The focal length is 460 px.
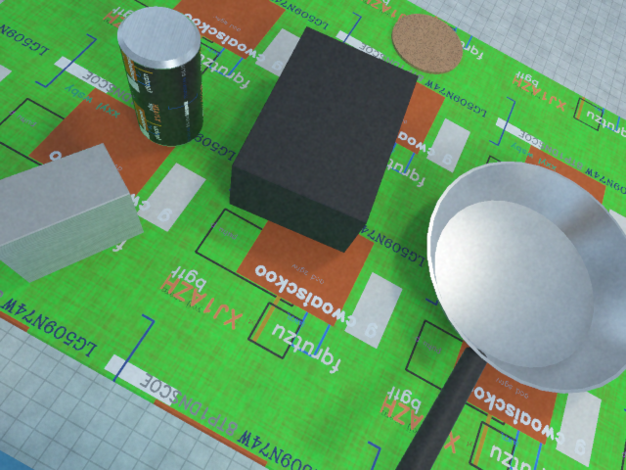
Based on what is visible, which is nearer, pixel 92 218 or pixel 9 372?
pixel 92 218

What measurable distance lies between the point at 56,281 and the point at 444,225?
384 mm

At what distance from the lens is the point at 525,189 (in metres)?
0.523

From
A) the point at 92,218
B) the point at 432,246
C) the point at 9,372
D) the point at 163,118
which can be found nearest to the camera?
the point at 92,218

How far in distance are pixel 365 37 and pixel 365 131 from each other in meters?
0.219

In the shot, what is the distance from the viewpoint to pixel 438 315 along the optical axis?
46.6cm

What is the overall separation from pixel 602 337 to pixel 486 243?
0.147 meters

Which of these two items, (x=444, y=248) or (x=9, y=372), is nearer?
(x=444, y=248)

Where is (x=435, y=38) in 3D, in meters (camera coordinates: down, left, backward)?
(-0.260, -0.163, -0.611)

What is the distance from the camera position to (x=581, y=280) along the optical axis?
1.679 ft

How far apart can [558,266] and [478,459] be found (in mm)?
228

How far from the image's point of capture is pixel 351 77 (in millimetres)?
460

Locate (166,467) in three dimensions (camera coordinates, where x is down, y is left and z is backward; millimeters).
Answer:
(524, 330, -1042)

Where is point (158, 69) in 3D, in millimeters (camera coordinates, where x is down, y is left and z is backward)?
(-133, 124, -371)

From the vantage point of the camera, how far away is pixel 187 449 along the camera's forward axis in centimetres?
106.3

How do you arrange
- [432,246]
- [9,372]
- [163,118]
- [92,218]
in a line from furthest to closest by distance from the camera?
[9,372] > [432,246] > [163,118] > [92,218]

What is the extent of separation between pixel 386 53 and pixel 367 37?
3.3cm

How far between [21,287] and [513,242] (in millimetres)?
490

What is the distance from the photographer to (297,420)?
403 millimetres

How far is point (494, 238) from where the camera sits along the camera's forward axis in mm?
510

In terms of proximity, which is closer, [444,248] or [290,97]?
[290,97]

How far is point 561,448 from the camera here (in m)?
0.439

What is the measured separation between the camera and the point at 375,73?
469 millimetres
